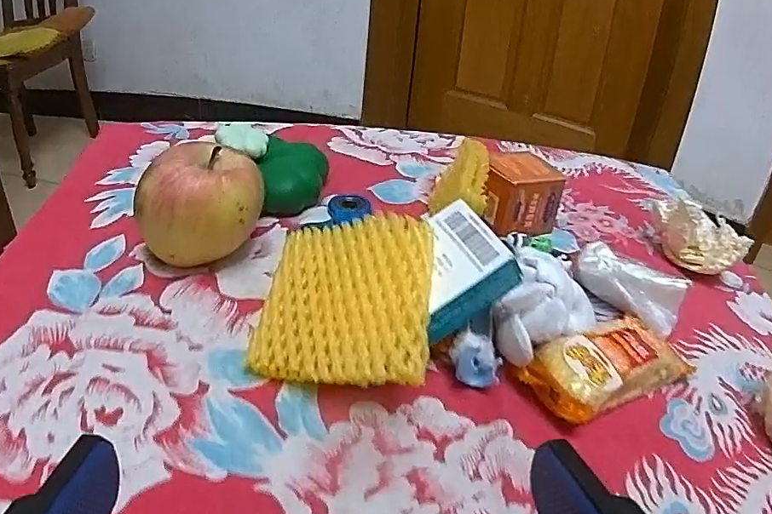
Query: If a second camera were placed far out along the first camera's view direction, facing back at it, which object would it see as more distant, the green toy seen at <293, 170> or the orange snack packet seen at <587, 374>?
Result: The orange snack packet
Query: Using clock directions with 12 straight ahead, is the apple nearer 9 o'clock or 3 o'clock for someone behind the camera facing the same way?
Result: 9 o'clock
Query: If the orange snack packet seen at <587, 374> is ranked as more distant from the camera than the green toy, is that ranking wrong or correct?
Result: Wrong
Query: To slide the apple away from the centre of the photo, which side of it should you push on, right or left?
Result: Right
Query: Which side of the orange snack packet seen at <587, 374>, right or left from the camera's view, can a gripper come in from sideways with no risk of bumping the green toy?
Result: Right
Query: Trimming the image from the top edge downward, which of the green toy or the orange snack packet seen at <587, 374> stays visible longer?
Result: The orange snack packet
